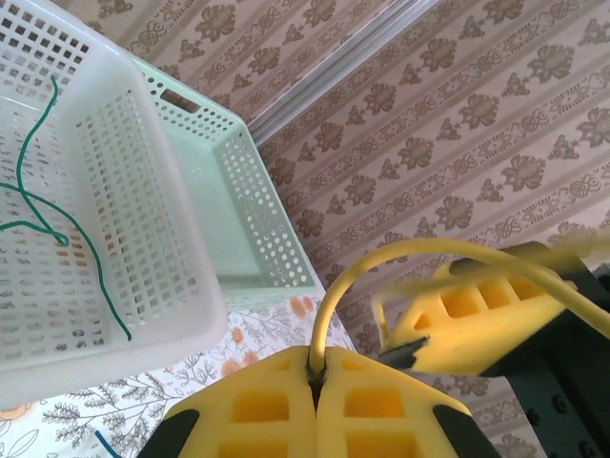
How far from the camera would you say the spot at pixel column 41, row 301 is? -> About 29.7 centimeters.
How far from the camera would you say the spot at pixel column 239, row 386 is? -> About 7.2 centimeters.
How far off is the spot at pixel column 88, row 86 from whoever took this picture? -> About 40.1 centimeters.
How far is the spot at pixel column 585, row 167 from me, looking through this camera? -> About 62.0 centimeters.
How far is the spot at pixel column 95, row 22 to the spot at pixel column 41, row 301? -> About 38.8 centimeters.
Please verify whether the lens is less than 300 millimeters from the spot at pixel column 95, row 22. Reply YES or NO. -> NO.
